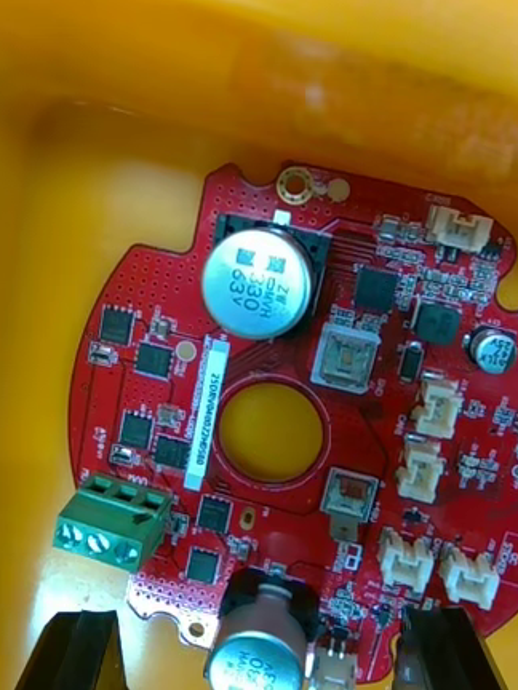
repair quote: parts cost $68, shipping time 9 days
Roughly how far is the round red circuit board located at (362,430) from point (15,607) in the actual scene?
8.0 centimeters

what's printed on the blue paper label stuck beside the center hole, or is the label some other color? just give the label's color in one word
white

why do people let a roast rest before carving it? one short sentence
resting helps the meat hold on to its juices when you cut it.

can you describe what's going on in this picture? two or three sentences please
a roundish red circuit board is sitting in a yellow container, with a big hole through its middle. it's packed with parts, including silver cylinders, small dark chips and pale connectors. two dark gripper tips poke in at the bottom edge.

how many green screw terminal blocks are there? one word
one

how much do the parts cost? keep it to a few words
$68

How much distance separates the camera from point (16,639)?
13.0 centimeters

